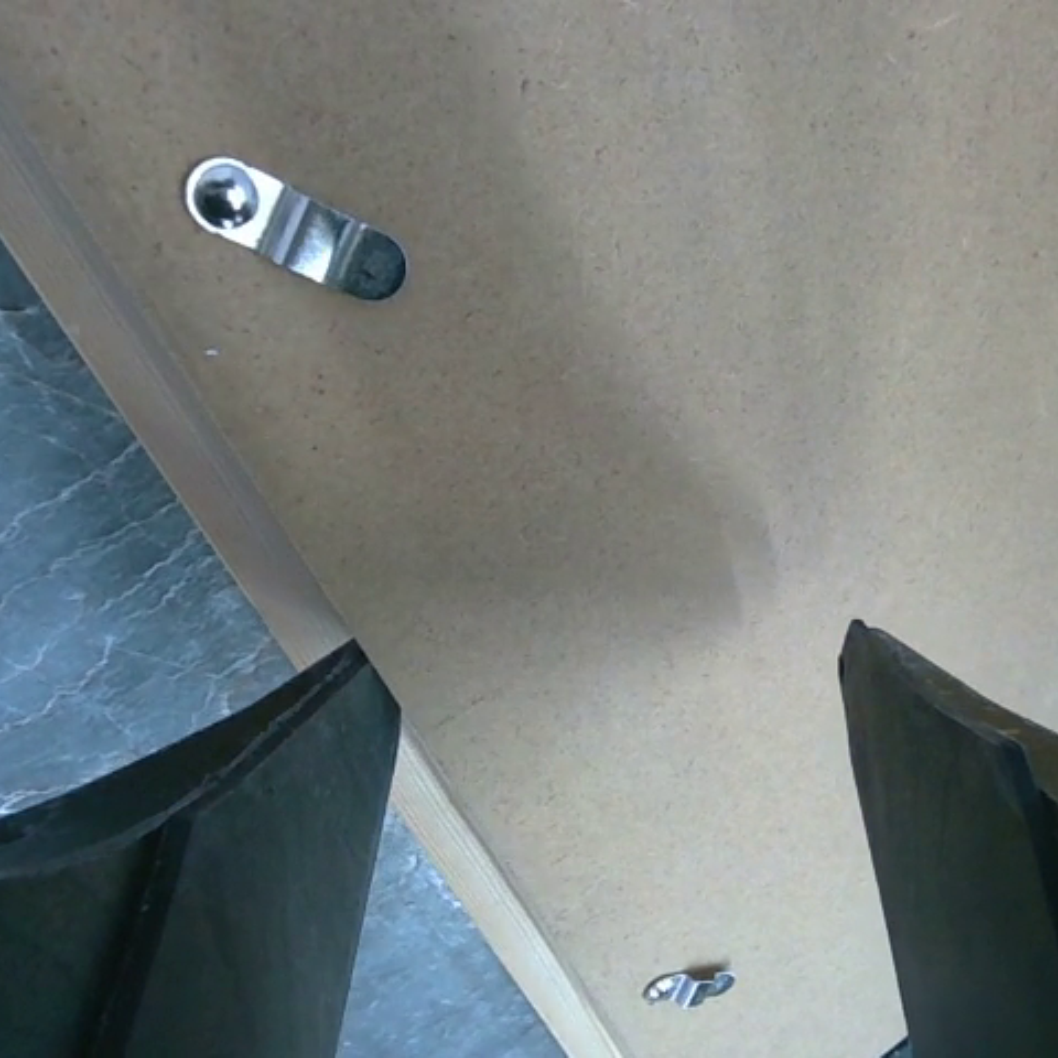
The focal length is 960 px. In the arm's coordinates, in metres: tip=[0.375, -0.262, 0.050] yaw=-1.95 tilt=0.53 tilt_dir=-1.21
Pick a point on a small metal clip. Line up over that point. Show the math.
Small metal clip: pixel (247, 208)
Going straight down, the gripper lands at: (580, 587)
Offset right in the picture ≈ -0.042 m
Offset up in the picture ≈ 0.066 m
Picture right, in the arm's axes = (cos(yaw), sin(yaw)) = (cos(-1.95), sin(-1.95)) = (-0.370, -0.929)
Picture up, in the arm's axes = (-sin(yaw), cos(yaw)) = (0.929, -0.370)
Move = offset right × picture right + offset up × picture up = -0.042 × (-0.370, -0.929) + 0.066 × (0.929, -0.370) = (0.077, 0.015) m
Target = tip + move = (0.375, -0.262) + (0.077, 0.015) = (0.452, -0.247) m
Distance to move = √(0.077² + 0.015²) = 0.078 m
Lined up already (within 0.02 m)? 0.078 ≥ 0.02, so no
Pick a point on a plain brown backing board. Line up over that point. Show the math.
Plain brown backing board: pixel (935, 320)
Going straight down, the gripper lands at: (580, 587)
Offset right in the picture ≈ 0.070 m
Offset up in the picture ≈ 0.038 m
Picture right, in the arm's axes = (cos(yaw), sin(yaw)) = (cos(-1.95), sin(-1.95)) = (-0.370, -0.929)
Picture up, in the arm's axes = (-sin(yaw), cos(yaw)) = (0.929, -0.370)
Move = offset right × picture right + offset up × picture up = 0.070 × (-0.370, -0.929) + 0.038 × (0.929, -0.370) = (0.009, -0.079) m
Target = tip + move = (0.375, -0.262) + (0.009, -0.079) = (0.384, -0.341) m
Distance to move = √(0.009² + (-0.079)²) = 0.080 m
Lined up already (within 0.02 m)? 0.080 ≥ 0.02, so no
